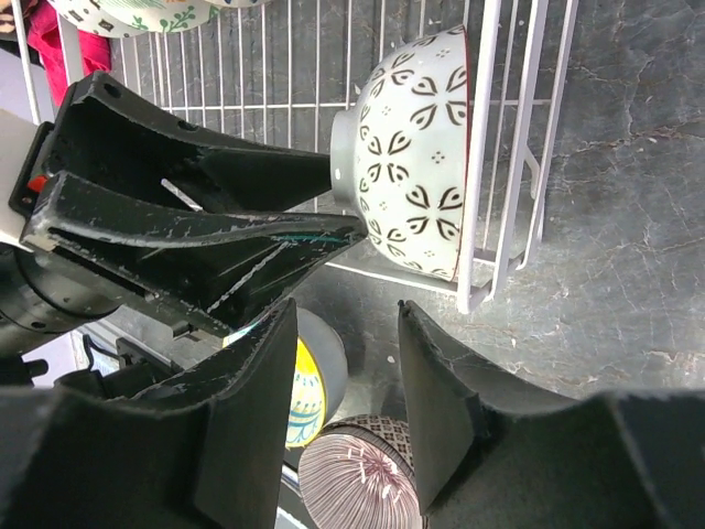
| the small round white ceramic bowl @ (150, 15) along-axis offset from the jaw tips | 25.4 cm |
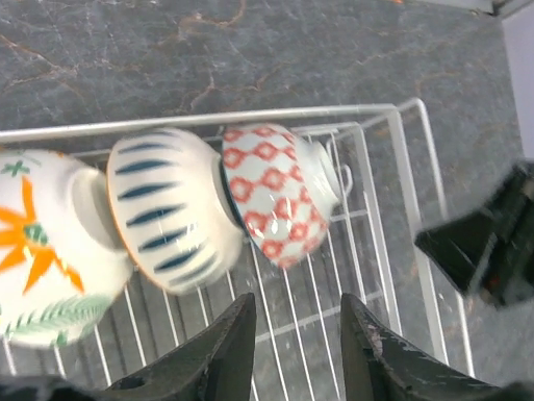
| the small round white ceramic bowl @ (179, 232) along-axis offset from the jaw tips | 7.6 cm |
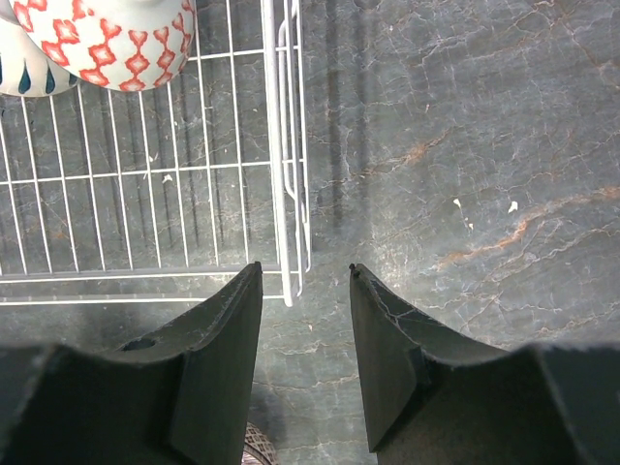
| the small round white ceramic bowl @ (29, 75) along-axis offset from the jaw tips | 16.2 cm |
